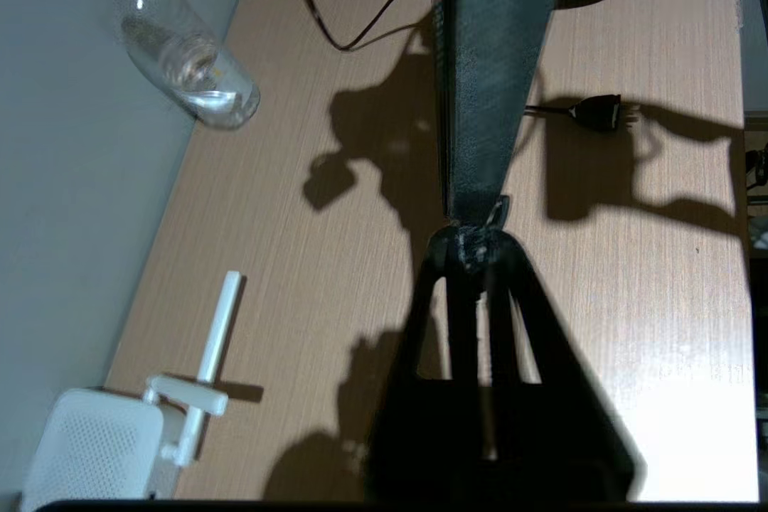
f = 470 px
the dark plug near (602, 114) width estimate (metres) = 0.04
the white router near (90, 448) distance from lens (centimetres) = 32
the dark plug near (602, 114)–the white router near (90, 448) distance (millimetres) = 444
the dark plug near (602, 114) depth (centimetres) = 35
